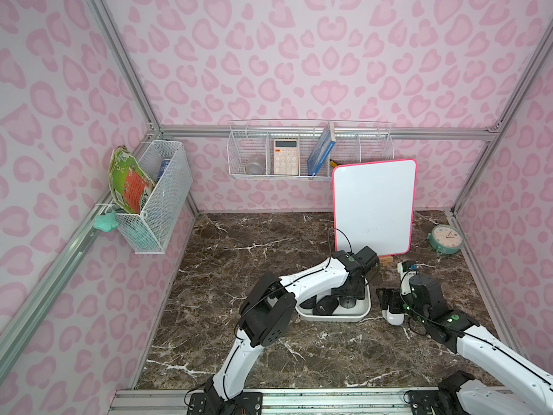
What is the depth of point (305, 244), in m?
1.11
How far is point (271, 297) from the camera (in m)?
0.59
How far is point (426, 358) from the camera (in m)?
0.83
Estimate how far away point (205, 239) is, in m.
1.14
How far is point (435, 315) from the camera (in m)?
0.63
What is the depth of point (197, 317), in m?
0.92
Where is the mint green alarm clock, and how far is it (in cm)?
(444, 239), 109.0 cm
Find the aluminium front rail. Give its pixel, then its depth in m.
(168, 408), 0.766 m
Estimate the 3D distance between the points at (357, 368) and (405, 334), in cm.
19.5
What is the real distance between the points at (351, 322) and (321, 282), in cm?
35.9
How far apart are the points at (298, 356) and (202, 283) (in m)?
0.44
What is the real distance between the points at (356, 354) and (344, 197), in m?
0.49
